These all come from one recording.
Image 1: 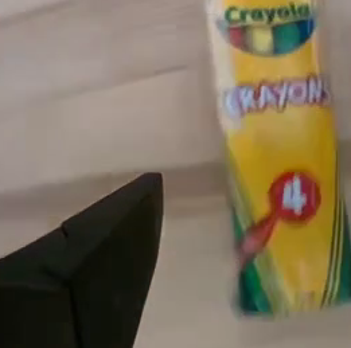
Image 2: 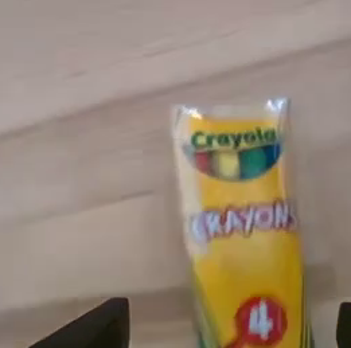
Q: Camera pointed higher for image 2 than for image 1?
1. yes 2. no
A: 1
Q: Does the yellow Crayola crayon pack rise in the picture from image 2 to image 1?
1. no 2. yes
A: 2
